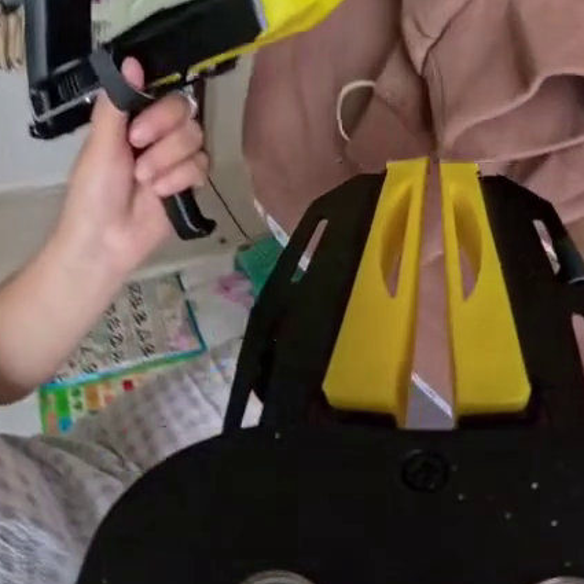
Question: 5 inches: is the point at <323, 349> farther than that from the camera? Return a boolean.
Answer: False

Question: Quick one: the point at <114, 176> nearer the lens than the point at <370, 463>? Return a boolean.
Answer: False

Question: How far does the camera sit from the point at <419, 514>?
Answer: Around 1.9 inches

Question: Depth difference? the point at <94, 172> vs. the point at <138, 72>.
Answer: Around 1.4 inches

